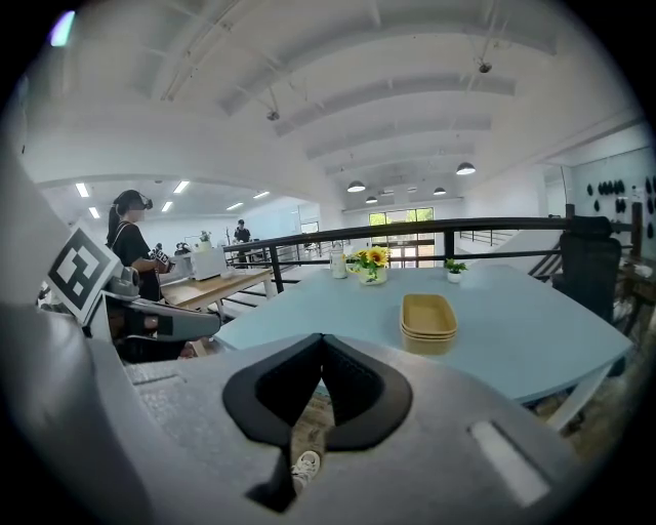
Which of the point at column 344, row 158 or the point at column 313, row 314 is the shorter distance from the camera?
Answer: the point at column 313, row 314
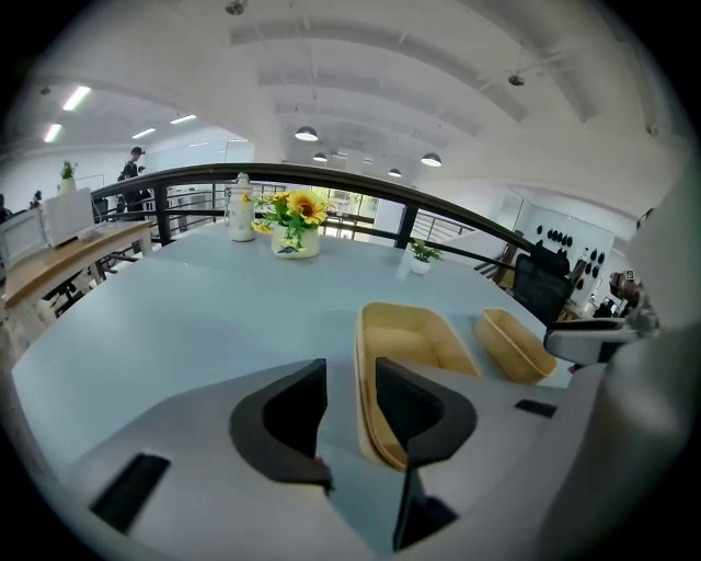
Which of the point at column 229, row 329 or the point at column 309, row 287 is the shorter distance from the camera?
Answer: the point at column 229, row 329
